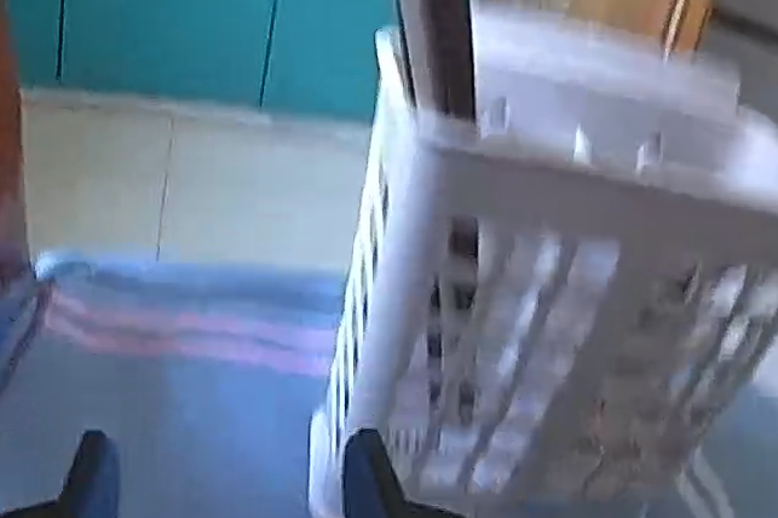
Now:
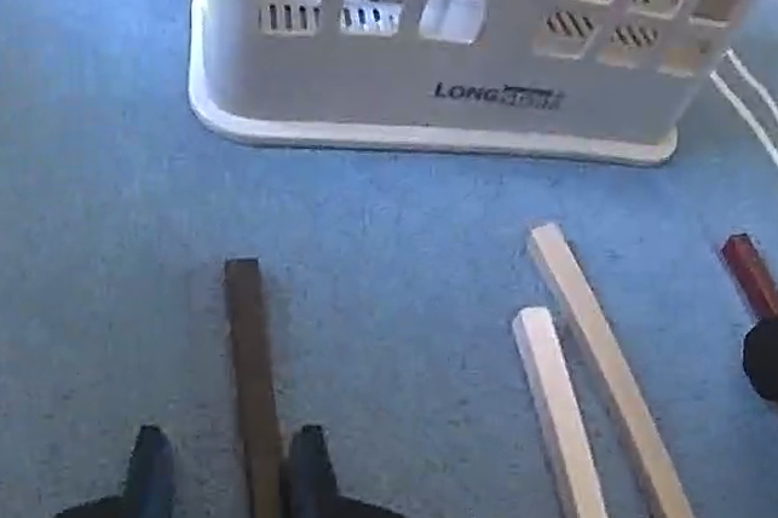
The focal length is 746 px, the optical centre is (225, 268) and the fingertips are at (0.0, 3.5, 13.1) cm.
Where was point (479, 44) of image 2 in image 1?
[503, 492]
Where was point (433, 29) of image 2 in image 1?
[477, 483]
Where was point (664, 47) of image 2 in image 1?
[635, 478]
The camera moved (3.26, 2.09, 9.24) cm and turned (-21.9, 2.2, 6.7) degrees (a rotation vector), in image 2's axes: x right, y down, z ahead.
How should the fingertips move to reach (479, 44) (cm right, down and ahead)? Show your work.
Match in image 1: (503, 492)
Lens distortion: too large to triangulate
Estimated depth ≈ 15.1 cm
Right of the camera ≈ 5.6 cm
Down from the camera ≈ -4.9 cm
Offset = (right, down, depth) - fingertips = (5.6, -4.9, 15.1) - (0.0, 3.5, 13.1) = (5.6, -8.4, 2.0) cm
Is that point where the fingertips would close? no
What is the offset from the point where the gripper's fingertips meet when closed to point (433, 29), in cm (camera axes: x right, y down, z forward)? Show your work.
Match in image 1: (477, 483)
Lens distortion: too large to triangulate
Estimated depth ≈ 14.9 cm
Right of the camera ≈ 4.4 cm
Down from the camera ≈ -5.1 cm
Offset = (right, down, depth) - fingertips = (4.4, -5.1, 14.9) - (0.0, 3.5, 13.1) = (4.4, -8.6, 1.8) cm
Is that point where the fingertips would close? no
